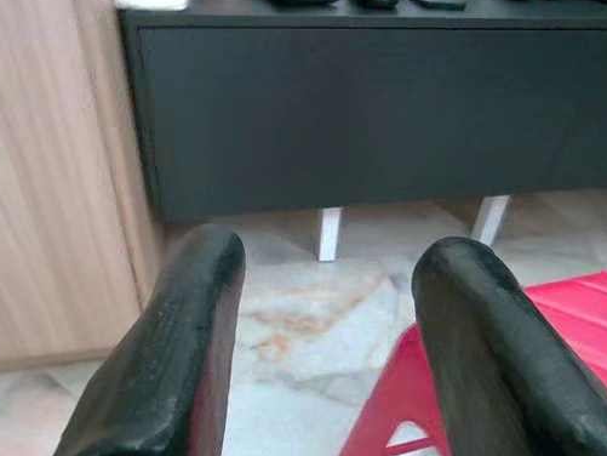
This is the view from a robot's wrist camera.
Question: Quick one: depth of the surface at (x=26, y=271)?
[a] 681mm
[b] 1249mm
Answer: [a] 681mm

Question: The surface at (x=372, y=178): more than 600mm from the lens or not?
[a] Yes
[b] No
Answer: [a] Yes

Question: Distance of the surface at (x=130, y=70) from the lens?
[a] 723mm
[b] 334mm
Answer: [a] 723mm

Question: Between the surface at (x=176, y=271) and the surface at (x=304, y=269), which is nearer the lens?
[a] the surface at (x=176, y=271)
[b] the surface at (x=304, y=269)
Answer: [a] the surface at (x=176, y=271)

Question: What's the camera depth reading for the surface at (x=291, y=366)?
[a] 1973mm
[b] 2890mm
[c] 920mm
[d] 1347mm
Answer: [c] 920mm

